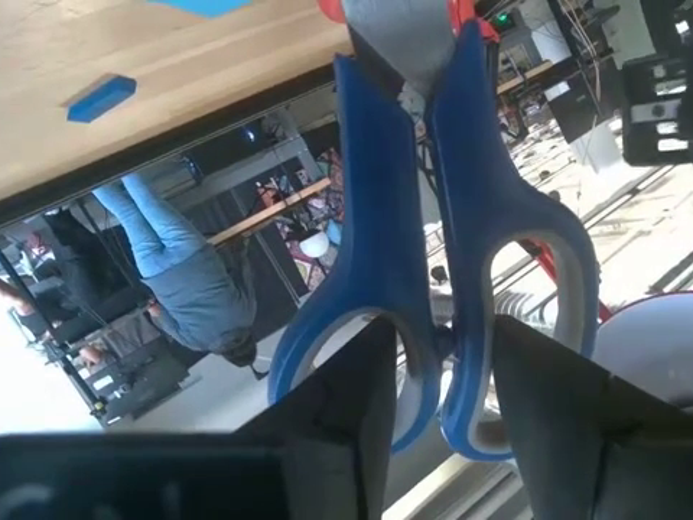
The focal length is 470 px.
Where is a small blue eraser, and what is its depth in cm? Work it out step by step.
Position in the image: (113, 91)
Edges: (71, 120), (131, 78)
Apparent size = sqrt((131 - 71)^2 + (120 - 78)^2) = 73 px
Actual size: about 5.5 cm
Depth = focal length * actual size / apparent size = 470 * 5.5 / 73 = 35.4 cm
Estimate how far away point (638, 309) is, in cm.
28.7
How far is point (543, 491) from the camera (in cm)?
7.6
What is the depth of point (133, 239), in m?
2.520
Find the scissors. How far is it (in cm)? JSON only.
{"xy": [417, 41], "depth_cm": 9.8}
